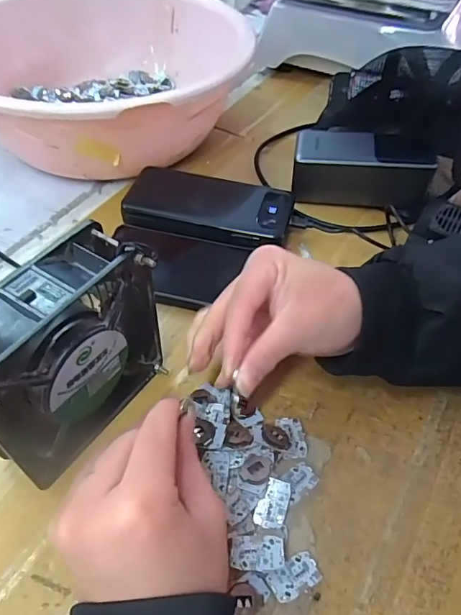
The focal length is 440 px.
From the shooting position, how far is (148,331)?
0.298m

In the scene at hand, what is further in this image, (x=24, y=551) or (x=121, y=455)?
(x=24, y=551)

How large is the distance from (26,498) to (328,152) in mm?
386

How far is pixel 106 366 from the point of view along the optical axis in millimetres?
258

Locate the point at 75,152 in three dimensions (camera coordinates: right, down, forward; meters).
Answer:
(-0.144, -0.141, 0.425)

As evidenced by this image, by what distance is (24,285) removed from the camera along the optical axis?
215mm

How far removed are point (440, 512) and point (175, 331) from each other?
0.222m

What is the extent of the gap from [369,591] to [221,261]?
0.912ft

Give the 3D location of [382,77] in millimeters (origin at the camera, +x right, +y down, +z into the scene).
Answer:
(147, -221, 466)

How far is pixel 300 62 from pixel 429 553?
2.072ft

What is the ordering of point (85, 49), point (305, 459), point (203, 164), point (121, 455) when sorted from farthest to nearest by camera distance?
point (85, 49), point (203, 164), point (305, 459), point (121, 455)

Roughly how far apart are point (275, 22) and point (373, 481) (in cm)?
59.8

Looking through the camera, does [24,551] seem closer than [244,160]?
Yes

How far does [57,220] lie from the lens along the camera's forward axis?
1.452 ft

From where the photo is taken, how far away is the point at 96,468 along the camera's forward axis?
193mm

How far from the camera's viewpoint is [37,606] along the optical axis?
0.220 meters

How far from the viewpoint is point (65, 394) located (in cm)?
23.4

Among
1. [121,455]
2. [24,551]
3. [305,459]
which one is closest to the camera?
[121,455]

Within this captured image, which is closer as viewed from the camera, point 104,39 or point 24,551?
point 24,551

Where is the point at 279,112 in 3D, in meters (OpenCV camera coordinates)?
(0.062, -0.246, 0.604)

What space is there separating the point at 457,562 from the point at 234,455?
0.469 ft

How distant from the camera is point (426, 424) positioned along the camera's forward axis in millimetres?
309

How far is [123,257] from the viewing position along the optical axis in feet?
0.763
